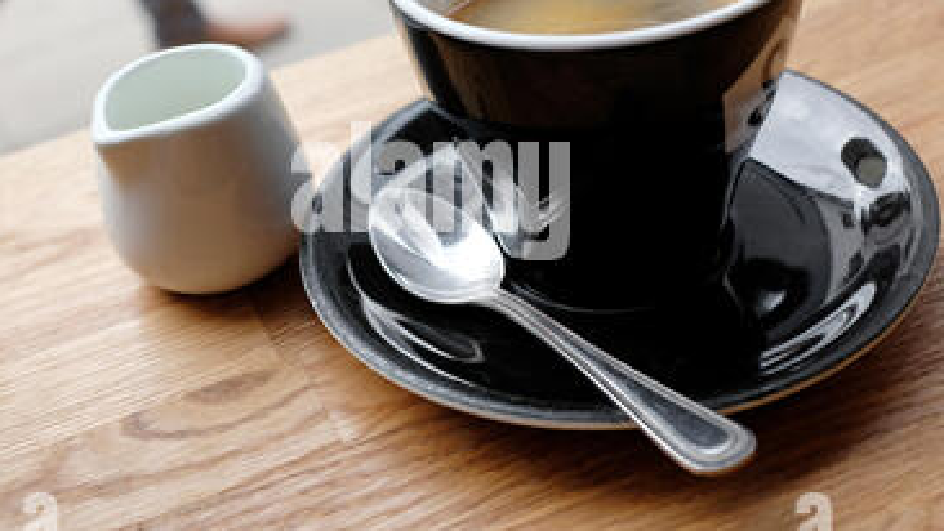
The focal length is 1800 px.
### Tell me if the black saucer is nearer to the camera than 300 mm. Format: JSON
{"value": false}

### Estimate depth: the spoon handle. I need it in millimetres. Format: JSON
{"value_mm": 378}

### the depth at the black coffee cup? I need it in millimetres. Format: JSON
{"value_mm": 381}

